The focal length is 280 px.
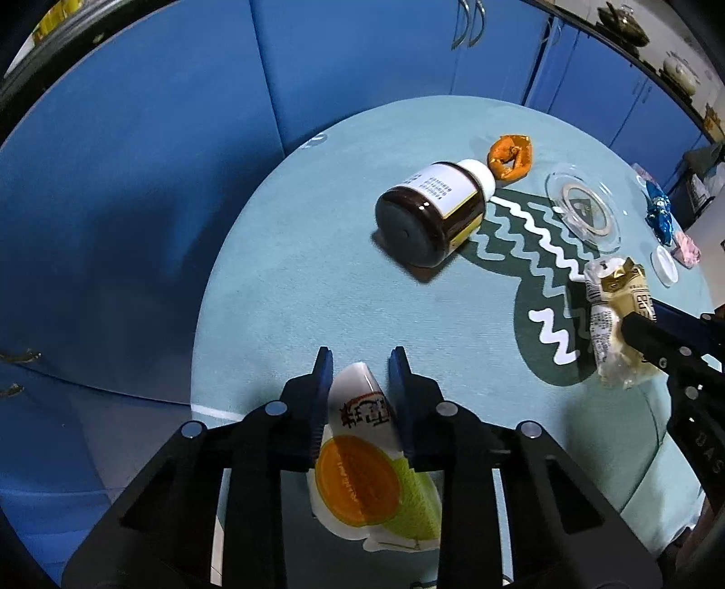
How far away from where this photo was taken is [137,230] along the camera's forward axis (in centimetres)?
15.1

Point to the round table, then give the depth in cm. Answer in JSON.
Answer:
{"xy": [295, 295], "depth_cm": 15.4}

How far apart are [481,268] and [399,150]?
12.0cm

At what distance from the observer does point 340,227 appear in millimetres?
173

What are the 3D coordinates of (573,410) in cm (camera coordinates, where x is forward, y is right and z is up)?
(11.4, 12.2, -6.8)

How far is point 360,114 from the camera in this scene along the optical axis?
0.238 m

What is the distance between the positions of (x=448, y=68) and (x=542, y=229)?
0.359 meters

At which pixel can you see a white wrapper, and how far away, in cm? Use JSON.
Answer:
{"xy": [362, 453], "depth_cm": 10.4}

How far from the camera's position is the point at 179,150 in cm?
15.4

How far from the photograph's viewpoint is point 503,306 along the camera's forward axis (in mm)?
144

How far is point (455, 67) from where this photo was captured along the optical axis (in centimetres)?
34.0

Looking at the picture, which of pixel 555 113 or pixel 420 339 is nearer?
pixel 420 339

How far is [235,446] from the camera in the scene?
6.2 cm

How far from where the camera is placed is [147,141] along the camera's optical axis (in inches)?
5.02

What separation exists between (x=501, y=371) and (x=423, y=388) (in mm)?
63

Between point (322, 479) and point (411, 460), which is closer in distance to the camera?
point (411, 460)

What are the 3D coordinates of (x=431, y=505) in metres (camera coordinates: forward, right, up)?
(0.089, 0.030, -0.090)

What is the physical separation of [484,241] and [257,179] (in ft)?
0.664

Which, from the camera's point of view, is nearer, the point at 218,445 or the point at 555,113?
the point at 218,445
